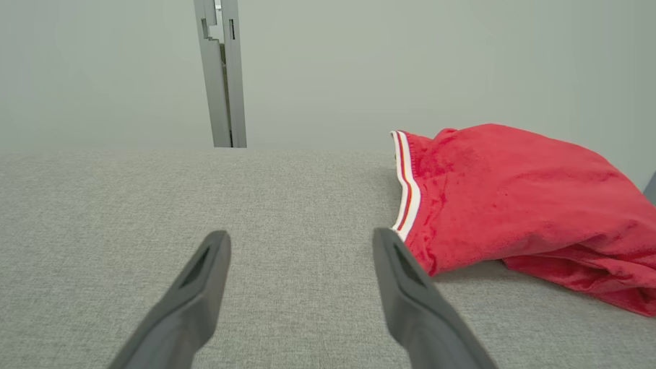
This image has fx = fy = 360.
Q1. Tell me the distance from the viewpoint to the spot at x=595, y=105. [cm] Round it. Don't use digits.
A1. eighty centimetres

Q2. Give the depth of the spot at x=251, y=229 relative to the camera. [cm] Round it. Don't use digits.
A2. thirty centimetres

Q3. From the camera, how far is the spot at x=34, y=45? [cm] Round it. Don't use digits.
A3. sixty-eight centimetres

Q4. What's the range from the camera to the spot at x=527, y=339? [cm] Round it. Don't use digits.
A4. twenty-three centimetres

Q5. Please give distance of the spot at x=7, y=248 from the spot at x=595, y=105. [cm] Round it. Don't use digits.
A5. one hundred centimetres

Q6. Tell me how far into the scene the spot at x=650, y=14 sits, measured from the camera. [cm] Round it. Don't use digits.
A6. seventy-two centimetres

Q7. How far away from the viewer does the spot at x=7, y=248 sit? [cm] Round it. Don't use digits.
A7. twenty-six centimetres

